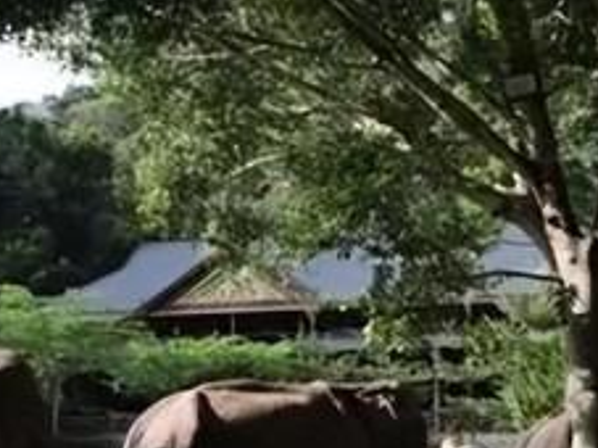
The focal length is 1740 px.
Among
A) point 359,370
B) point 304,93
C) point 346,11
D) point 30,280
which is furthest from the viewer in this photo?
point 30,280

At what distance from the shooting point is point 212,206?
15.0m

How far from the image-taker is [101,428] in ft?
132

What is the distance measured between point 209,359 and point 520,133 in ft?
83.8

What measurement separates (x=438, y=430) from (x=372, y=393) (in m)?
20.9

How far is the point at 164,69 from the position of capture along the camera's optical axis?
13.6 m

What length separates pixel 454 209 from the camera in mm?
14919

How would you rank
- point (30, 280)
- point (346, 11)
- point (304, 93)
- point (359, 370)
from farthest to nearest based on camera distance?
point (30, 280) > point (359, 370) > point (304, 93) > point (346, 11)

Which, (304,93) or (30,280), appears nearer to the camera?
(304,93)

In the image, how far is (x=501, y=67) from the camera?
13101 millimetres

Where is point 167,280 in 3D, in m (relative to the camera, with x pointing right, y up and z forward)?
(-3.56, -1.53, 47.09)

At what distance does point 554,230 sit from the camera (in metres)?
12.0

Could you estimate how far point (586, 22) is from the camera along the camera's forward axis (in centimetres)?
1290

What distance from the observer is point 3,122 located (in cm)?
5411

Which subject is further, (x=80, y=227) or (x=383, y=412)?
(x=80, y=227)

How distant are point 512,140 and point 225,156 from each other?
8.20 feet

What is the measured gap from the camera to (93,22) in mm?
11292

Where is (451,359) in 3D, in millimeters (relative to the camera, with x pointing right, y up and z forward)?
(3117, -2792, 36166)

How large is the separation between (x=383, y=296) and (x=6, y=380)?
13.7 feet

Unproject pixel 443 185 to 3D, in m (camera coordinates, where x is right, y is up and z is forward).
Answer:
(1.09, 0.29, 13.49)

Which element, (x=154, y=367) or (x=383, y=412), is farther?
(x=154, y=367)

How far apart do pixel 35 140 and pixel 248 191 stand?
38.5 m

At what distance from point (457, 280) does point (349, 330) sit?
2693 centimetres
